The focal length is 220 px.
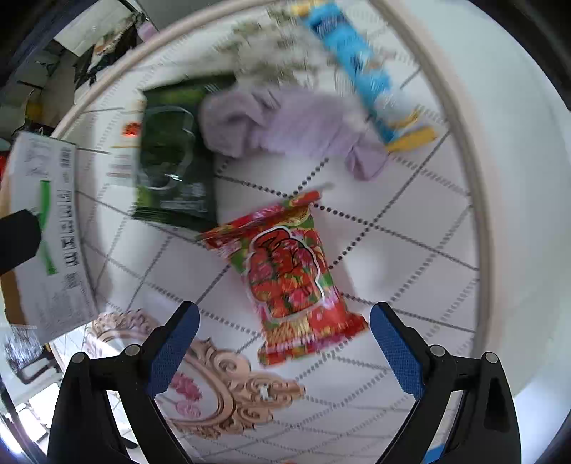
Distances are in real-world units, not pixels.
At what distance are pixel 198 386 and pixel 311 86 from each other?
1.039 feet

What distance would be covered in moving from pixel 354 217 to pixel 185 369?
228 millimetres

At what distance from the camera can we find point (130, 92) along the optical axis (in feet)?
0.571

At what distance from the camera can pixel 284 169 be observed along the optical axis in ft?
0.521

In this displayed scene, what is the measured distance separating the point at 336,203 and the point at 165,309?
0.187 m

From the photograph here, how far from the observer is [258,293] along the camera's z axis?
0.506 feet

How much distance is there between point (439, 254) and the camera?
0.486 feet

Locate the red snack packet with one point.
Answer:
(289,275)

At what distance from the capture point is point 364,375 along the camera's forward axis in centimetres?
16.5

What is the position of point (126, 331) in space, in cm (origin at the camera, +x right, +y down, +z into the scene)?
(-19.3, 10.9, 20.3)

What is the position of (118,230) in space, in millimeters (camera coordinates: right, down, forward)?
(-180, -13, 190)

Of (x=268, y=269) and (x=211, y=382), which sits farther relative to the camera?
(x=211, y=382)

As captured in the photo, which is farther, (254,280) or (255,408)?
(255,408)

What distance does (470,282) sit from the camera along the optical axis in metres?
0.144

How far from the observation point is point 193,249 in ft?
0.579

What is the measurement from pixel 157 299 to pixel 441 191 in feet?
0.911

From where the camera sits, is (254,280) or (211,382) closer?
(254,280)

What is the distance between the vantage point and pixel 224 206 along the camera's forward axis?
169 millimetres
